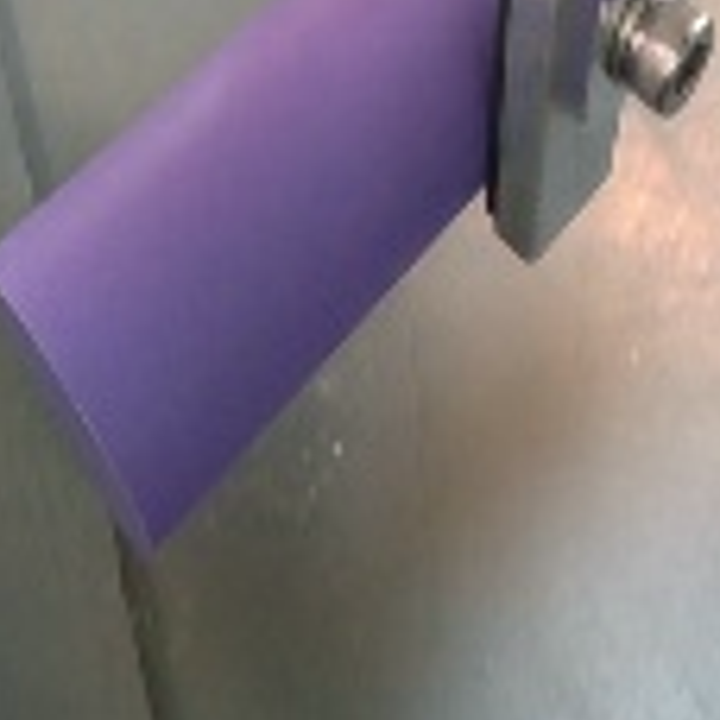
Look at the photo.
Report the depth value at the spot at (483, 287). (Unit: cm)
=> 25.9
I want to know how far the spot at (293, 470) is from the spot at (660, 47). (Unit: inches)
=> 5.4
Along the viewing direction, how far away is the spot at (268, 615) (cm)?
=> 21.9
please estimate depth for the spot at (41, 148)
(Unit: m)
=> 0.286
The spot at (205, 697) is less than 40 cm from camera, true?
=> Yes
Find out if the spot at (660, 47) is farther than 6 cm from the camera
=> Yes
